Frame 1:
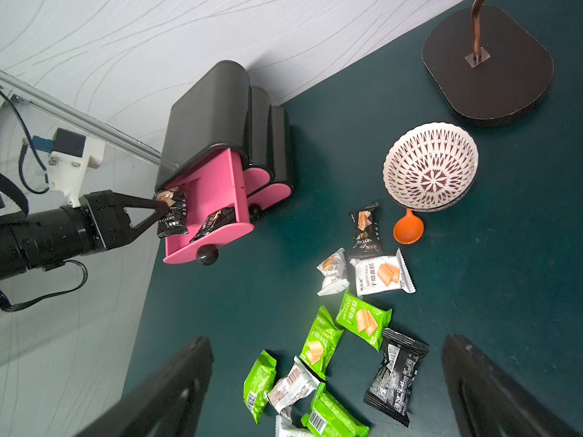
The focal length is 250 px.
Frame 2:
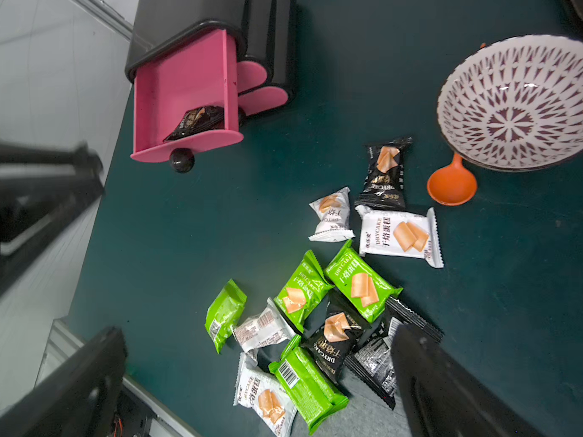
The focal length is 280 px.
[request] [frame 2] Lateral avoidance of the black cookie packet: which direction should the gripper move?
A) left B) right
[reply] A
